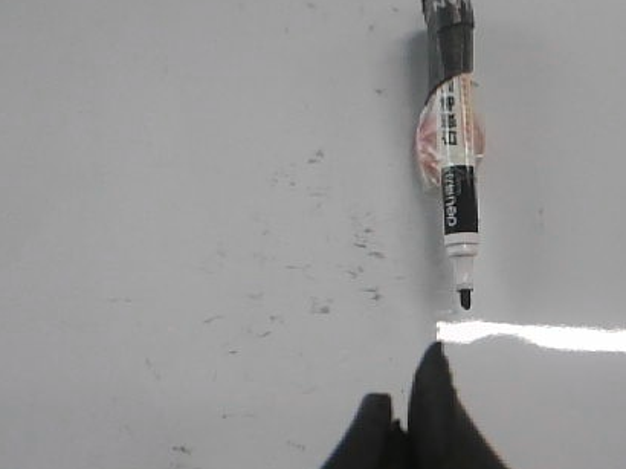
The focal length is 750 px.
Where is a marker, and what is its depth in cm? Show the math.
Pixel: (448, 133)
Edge pixels: (416, 142), (483, 142)
Size in pixels = 483 - 416 = 67 px
True size ~ 2.9 cm
Depth = focal length * true size / size in pixels = 750 * 2.9 / 67 = 32.5 cm
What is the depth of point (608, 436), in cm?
31.9
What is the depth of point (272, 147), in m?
0.330
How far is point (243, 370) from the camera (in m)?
0.318
